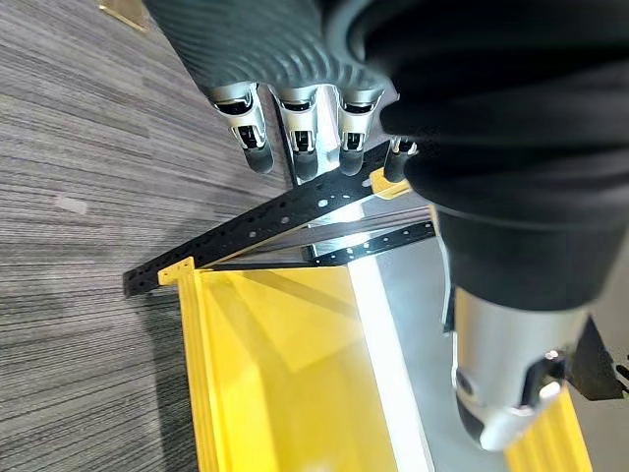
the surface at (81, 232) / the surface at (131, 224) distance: 3.3 inches.
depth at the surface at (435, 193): 2.4 inches.
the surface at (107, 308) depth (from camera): 20.1 inches.
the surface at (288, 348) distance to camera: 20.7 inches.
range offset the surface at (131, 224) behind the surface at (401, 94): 20.5 inches.
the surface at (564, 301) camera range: 2.3 inches.
